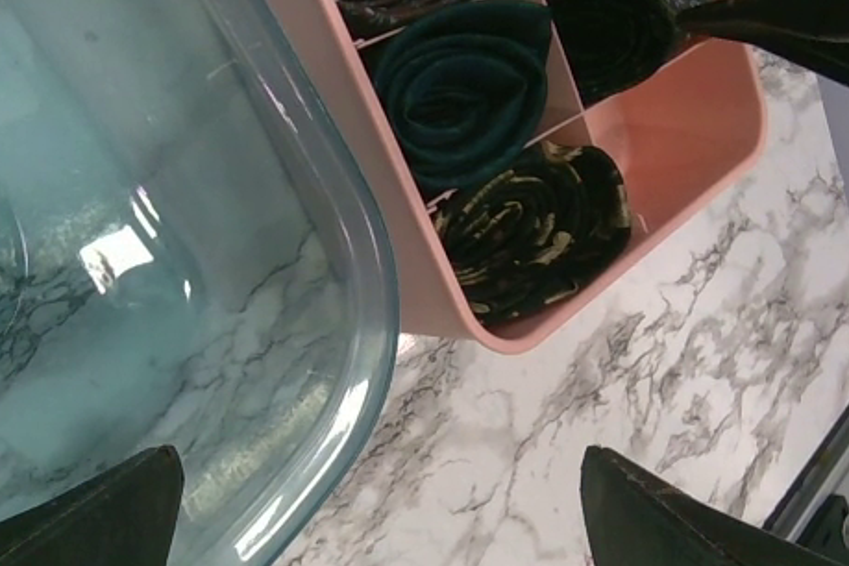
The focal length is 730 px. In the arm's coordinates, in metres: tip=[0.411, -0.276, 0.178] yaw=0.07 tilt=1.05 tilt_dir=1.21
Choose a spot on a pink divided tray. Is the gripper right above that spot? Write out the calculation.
Pink divided tray: pixel (683, 135)
Spot straight below the gripper: (151, 432)
Offset right in the image ≈ 0.275 m
Offset up in the image ≈ 0.156 m
Image right, in the arm's axes = (cos(yaw), sin(yaw)) = (cos(0.07), sin(0.07)) = (0.998, 0.070)
Image up, in the arm's axes = (-sin(yaw), cos(yaw)) = (-0.070, 0.998)
Move = offset right * image right + offset up * image up = 0.275 * (0.998, 0.070) + 0.156 * (-0.070, 0.998) = (0.264, 0.175) m
Goal = tip + move = (0.411, -0.276) + (0.264, 0.175) = (0.675, -0.101) m
Length of the move = sqrt(0.264^2 + 0.175^2) = 0.317 m
Lined up (within 0.02 m)? 0.317 >= 0.02, so no
